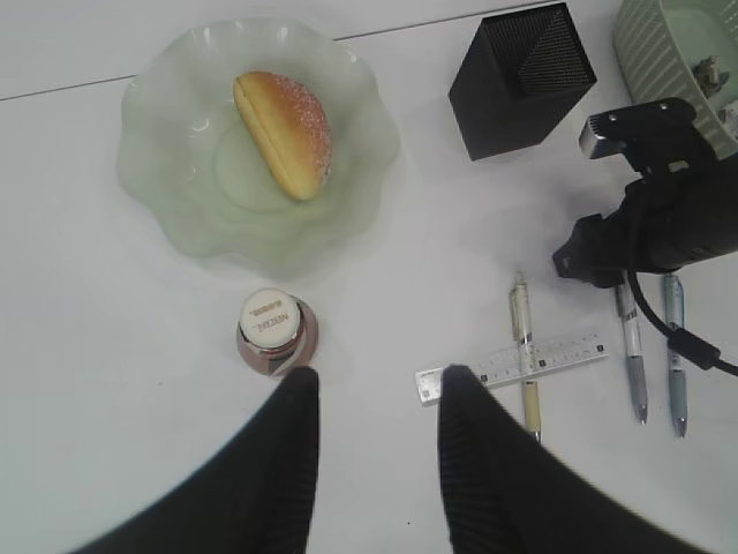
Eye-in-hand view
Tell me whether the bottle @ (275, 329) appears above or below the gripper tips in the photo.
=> above
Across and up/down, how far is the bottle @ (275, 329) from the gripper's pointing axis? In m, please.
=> left 0.055 metres, down 0.074 metres
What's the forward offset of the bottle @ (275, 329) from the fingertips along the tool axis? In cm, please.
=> 17.1 centimetres
